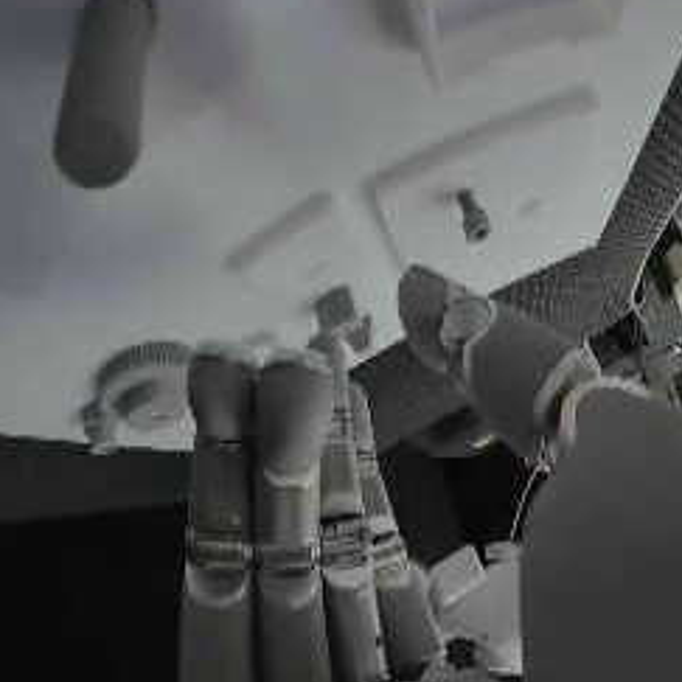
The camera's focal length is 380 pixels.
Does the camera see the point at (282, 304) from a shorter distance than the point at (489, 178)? No.
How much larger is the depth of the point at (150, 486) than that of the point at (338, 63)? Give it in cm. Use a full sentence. Behind the point at (338, 63), at a greater camera distance, sits the point at (150, 486), by 25.9 cm.
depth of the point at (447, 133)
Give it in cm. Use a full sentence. The depth of the point at (447, 133) is 15.0 cm.
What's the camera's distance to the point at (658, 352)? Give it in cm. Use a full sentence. Seen from the camera, the point at (658, 352) lies at a depth of 85.8 cm.
